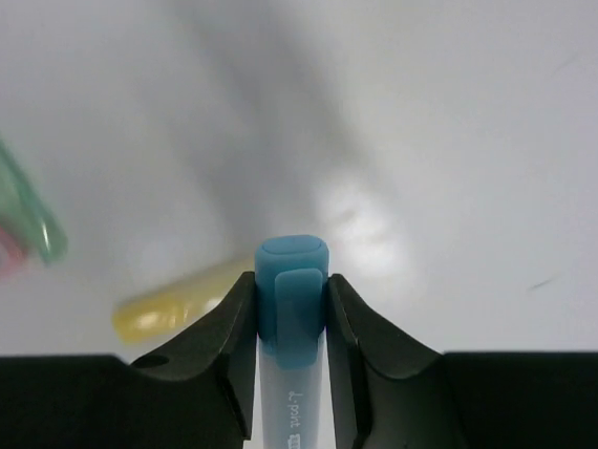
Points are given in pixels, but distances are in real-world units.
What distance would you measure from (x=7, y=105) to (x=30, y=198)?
0.052 meters

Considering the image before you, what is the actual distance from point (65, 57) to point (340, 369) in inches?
8.67

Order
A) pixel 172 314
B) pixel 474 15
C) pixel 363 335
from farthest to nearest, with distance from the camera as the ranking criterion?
pixel 172 314 > pixel 474 15 > pixel 363 335

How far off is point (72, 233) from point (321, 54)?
0.177 meters

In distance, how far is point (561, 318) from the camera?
26.5cm

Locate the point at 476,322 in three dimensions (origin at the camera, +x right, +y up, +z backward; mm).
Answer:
(115, -63, -264)

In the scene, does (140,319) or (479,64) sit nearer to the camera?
(479,64)

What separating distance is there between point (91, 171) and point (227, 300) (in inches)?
6.47

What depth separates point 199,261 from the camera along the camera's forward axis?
0.249 m

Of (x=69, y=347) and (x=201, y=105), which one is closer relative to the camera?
(x=201, y=105)

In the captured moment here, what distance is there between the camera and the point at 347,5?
215mm

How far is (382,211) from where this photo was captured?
0.800ft

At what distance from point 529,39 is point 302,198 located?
0.496ft

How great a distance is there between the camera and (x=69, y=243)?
9.64 inches

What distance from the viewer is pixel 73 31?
0.215 meters

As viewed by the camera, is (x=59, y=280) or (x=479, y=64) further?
(x=59, y=280)

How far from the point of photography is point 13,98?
223 mm

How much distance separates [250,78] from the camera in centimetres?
22.3

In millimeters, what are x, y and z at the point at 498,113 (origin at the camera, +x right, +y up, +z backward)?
(113, 62, -231)

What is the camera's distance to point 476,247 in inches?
9.88

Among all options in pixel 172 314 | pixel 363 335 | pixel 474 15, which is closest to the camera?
pixel 363 335

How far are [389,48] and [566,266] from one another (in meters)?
0.173

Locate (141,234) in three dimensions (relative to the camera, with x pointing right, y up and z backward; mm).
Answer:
(-94, -6, -244)
